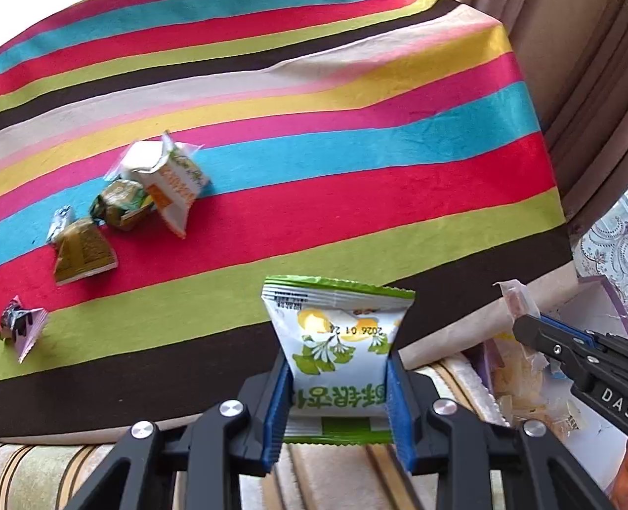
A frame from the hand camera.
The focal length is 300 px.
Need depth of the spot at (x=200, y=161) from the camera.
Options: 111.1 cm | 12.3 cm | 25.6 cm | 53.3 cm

25.6 cm

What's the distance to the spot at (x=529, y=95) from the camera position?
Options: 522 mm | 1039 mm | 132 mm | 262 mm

262 mm

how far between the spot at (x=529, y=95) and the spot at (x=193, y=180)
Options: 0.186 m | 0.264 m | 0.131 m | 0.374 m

0.374 m

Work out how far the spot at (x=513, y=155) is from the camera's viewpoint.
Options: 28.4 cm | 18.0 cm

28.4 cm

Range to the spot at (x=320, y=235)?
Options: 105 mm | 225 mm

225 mm

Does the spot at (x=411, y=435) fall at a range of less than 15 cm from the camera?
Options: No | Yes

Yes

